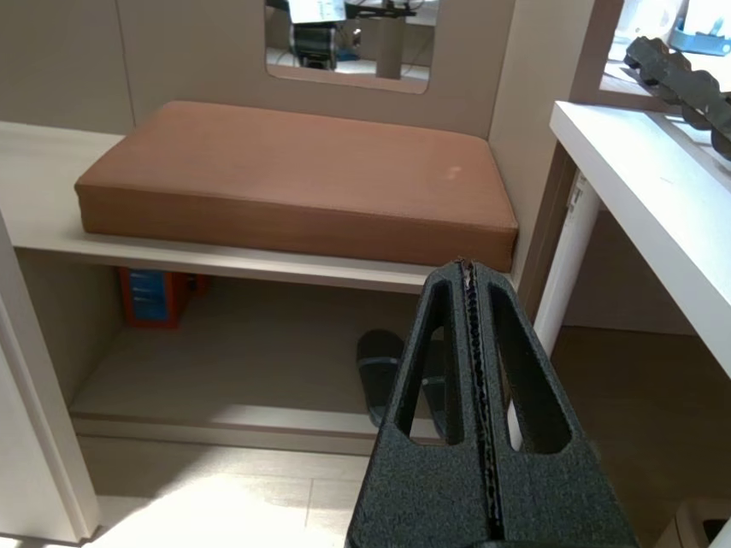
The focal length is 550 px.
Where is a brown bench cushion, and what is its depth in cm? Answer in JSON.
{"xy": [228, 175], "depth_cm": 85.6}
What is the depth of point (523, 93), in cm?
90.4
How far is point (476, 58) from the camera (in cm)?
109.2
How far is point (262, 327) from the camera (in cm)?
121.6
